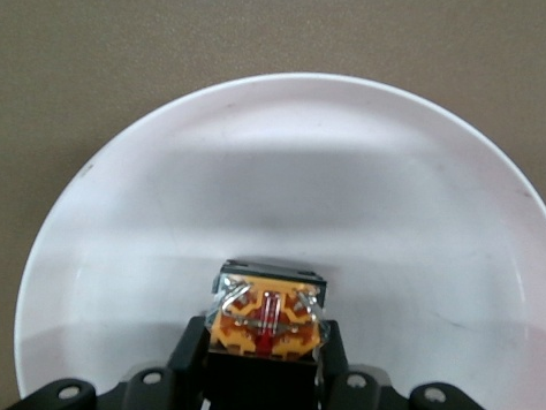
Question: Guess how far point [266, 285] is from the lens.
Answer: 5.5 inches

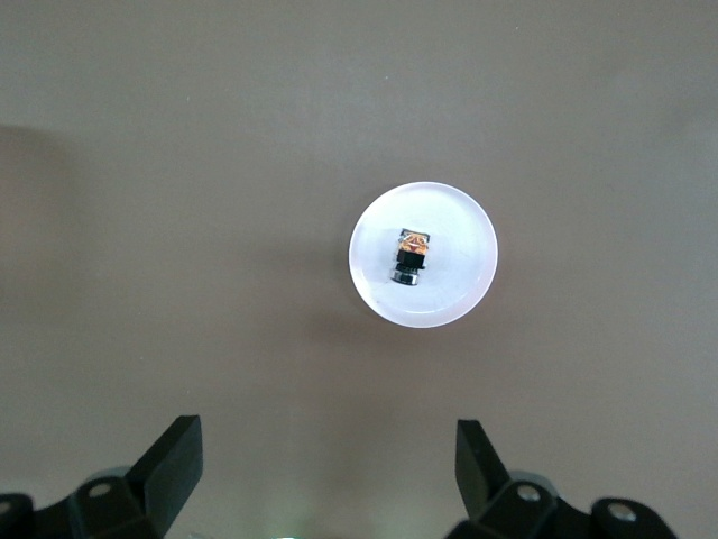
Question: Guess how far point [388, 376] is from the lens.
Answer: 23.6 inches

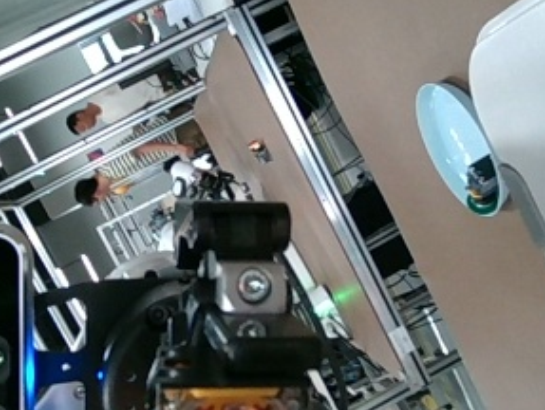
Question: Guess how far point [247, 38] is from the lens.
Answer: 82.5 inches

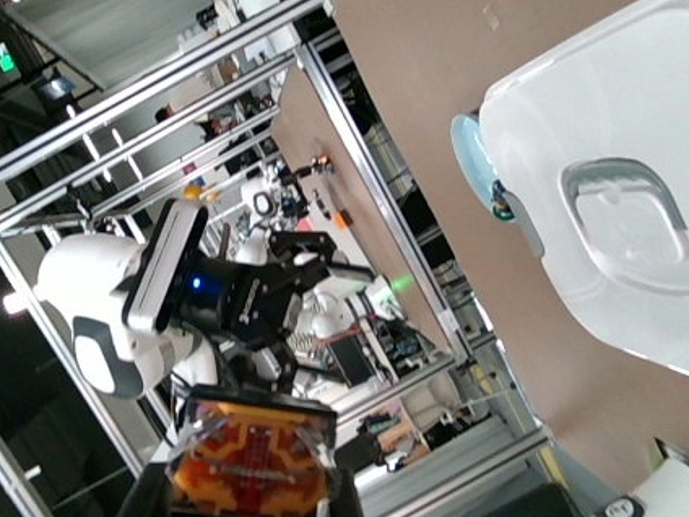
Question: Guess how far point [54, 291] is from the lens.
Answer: 19.1 inches

